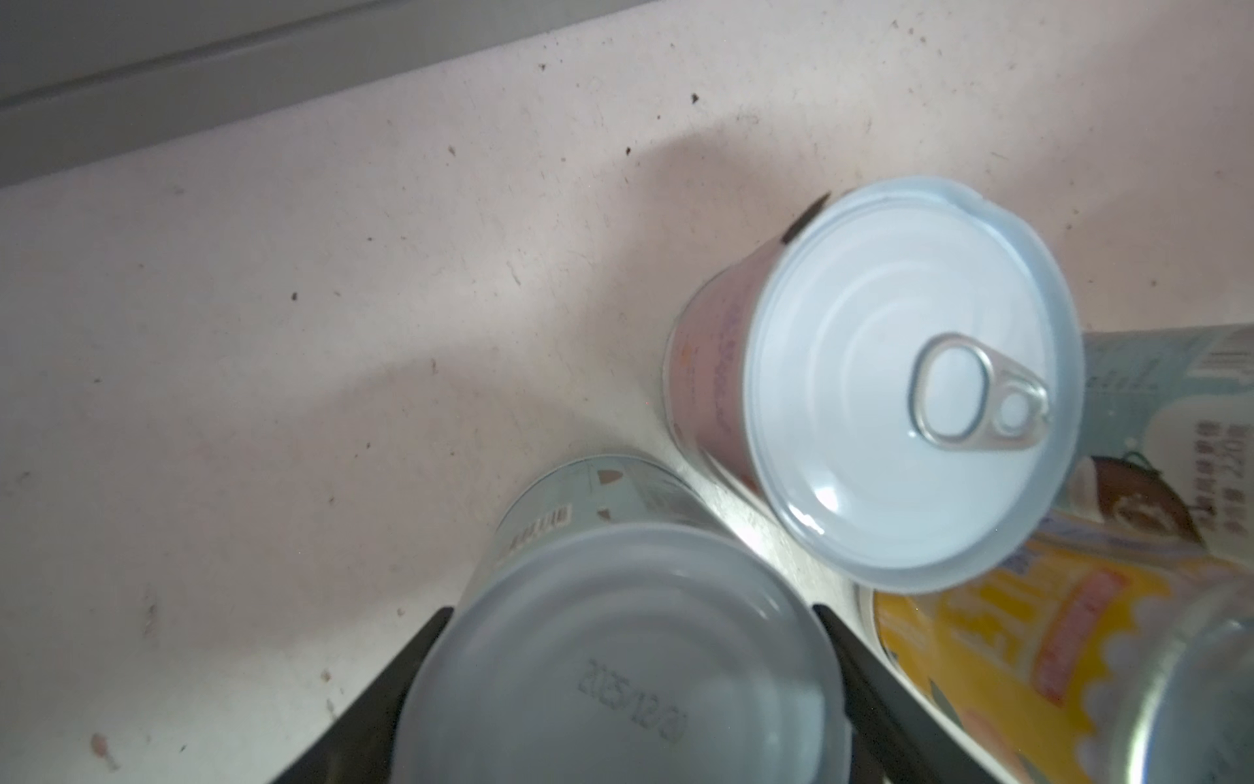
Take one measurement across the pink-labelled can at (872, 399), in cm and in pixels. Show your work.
Physical size ~ 7.4 cm
Edges: (780, 522), (1012, 215)
Size in pixels = sqrt((1012 - 780)**2 + (522 - 215)**2) = 385 px
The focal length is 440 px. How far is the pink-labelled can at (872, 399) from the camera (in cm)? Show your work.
Depth = focal length * physical size / size in pixels = 440 * 7.4 / 385 = 8.5 cm
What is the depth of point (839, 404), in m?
0.084
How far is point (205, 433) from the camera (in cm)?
11.9
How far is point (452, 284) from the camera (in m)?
0.128
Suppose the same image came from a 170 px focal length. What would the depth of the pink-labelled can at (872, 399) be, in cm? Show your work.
Depth = focal length * physical size / size in pixels = 170 * 7.4 / 385 = 3.3 cm
